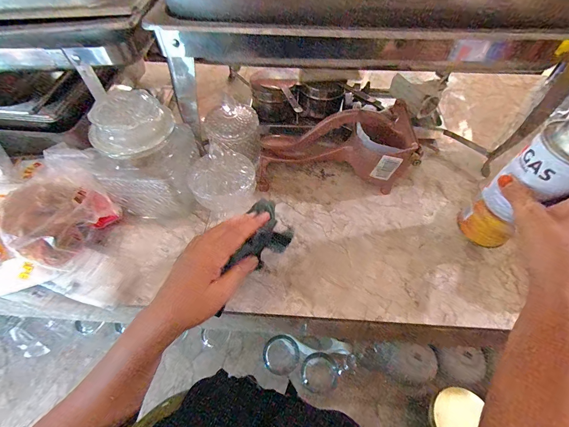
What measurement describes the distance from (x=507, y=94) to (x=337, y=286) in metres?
0.632

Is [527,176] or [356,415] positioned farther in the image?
[356,415]

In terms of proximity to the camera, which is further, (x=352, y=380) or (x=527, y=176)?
(x=352, y=380)

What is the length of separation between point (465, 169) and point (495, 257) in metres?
0.164

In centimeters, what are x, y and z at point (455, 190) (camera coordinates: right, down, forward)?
(28.7, -3.9, 48.5)

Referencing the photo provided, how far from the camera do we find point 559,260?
26.2 centimetres

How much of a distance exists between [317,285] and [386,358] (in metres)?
0.299

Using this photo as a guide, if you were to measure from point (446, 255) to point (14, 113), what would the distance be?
649mm

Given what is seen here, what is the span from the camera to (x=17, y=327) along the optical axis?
1.897 feet

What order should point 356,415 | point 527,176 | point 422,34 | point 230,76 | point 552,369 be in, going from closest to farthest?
point 552,369 → point 527,176 → point 422,34 → point 356,415 → point 230,76

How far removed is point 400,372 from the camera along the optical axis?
0.563m

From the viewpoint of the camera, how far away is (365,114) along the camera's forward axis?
41.2 cm

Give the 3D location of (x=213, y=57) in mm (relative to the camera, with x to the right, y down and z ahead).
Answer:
(-90, -196, 363)

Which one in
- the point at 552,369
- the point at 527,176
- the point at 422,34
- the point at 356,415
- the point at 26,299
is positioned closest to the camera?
the point at 552,369

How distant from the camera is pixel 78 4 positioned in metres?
0.373

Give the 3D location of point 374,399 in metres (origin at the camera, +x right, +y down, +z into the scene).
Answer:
(0.175, 0.364, 0.564)

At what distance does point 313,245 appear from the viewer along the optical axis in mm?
422

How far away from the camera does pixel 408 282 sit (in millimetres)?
389

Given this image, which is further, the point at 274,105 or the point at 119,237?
the point at 274,105

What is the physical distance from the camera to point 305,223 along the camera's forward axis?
1.449 ft

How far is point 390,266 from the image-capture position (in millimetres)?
399

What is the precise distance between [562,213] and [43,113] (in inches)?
25.35

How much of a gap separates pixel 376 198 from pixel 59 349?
2.351ft
